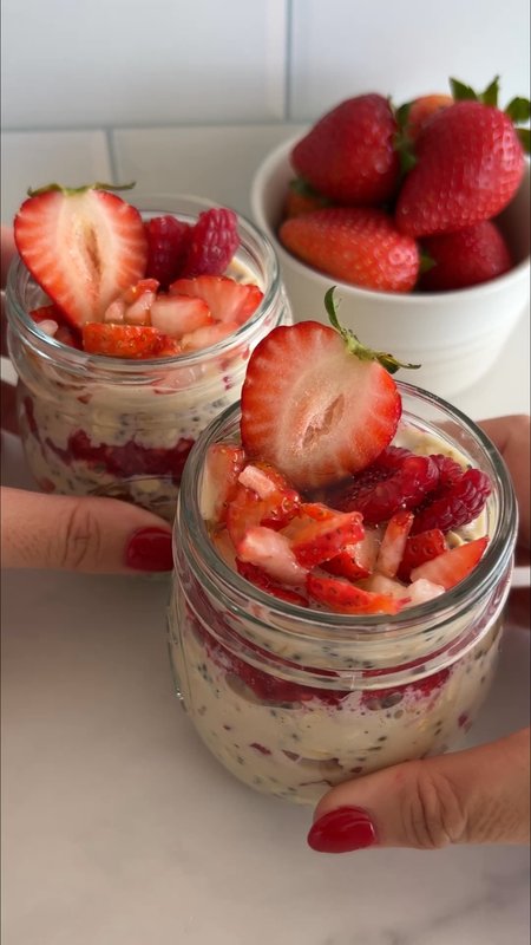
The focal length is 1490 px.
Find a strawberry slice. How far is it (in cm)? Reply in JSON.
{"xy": [316, 402], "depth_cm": 36.7}
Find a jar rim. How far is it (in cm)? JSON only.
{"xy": [329, 619], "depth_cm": 33.6}
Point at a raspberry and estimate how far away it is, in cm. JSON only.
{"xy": [388, 486], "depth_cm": 36.0}
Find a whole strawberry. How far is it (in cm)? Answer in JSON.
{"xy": [354, 247], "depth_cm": 49.2}
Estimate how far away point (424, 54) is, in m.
0.538
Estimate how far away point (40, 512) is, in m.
0.420
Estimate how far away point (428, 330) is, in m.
0.495
